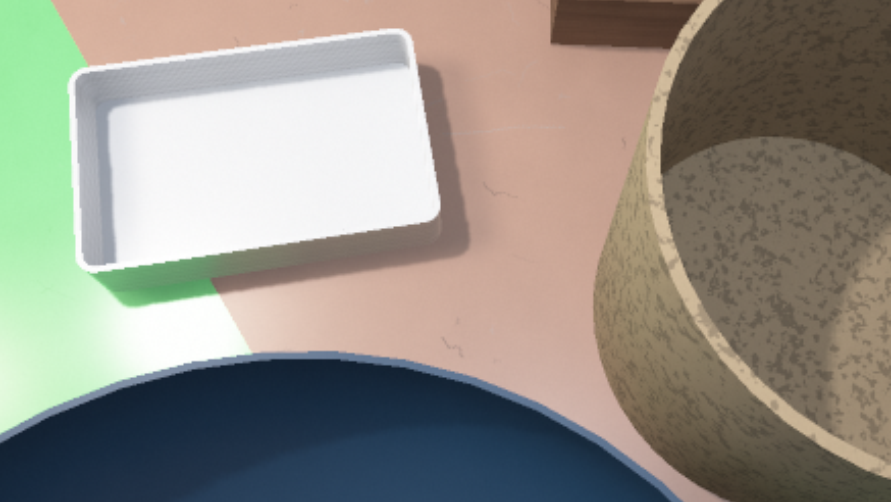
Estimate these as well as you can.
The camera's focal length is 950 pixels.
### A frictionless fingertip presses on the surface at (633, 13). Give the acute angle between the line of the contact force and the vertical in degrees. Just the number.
90

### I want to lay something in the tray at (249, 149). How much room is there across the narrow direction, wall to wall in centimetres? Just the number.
6.4

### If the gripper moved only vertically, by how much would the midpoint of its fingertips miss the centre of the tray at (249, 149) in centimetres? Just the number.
14.1

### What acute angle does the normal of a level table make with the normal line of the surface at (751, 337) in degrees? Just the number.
0

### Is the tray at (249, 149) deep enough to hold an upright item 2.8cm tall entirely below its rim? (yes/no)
No

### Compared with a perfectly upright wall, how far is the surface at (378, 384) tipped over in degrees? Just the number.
14

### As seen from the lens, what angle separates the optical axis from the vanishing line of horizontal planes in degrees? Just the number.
71

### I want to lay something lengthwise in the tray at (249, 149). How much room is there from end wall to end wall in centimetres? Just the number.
10.3

